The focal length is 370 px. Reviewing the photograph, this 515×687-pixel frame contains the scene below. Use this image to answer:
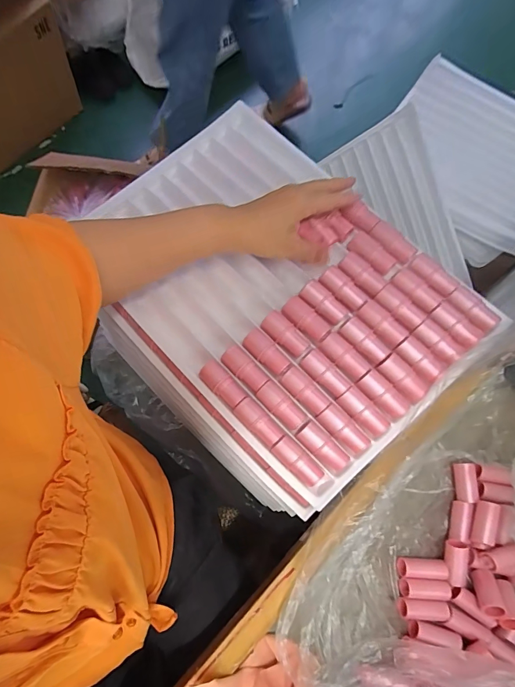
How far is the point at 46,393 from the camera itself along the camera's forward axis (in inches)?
6.77

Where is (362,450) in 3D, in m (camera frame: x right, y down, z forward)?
(0.106, 0.121, 0.407)

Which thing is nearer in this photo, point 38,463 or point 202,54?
point 38,463

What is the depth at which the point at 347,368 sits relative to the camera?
43.0 centimetres

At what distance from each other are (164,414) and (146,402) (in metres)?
0.042

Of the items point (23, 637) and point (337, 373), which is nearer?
point (23, 637)

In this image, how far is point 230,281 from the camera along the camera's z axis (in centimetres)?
47.1

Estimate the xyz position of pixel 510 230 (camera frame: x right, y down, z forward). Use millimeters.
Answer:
(566, -233, 1065)

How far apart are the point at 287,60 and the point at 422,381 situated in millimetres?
1398

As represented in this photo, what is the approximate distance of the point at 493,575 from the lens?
415 millimetres

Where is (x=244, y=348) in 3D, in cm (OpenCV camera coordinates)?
(-2.0, 1.3, 43.1)

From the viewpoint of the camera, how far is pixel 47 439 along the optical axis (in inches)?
6.79

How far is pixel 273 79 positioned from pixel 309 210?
1.307 metres

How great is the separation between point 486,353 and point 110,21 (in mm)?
2016

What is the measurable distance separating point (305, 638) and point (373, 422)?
231 mm

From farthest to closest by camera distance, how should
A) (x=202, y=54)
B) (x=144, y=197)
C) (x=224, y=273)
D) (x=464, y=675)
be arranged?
(x=202, y=54), (x=144, y=197), (x=224, y=273), (x=464, y=675)

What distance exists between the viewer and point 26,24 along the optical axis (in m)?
1.276

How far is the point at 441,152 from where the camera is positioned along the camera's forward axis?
3.740 ft

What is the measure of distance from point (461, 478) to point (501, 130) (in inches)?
41.63

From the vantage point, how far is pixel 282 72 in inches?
59.37

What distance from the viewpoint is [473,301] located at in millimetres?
486

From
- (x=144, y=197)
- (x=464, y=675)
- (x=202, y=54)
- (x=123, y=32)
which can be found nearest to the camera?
(x=464, y=675)

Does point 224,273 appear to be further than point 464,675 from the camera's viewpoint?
Yes
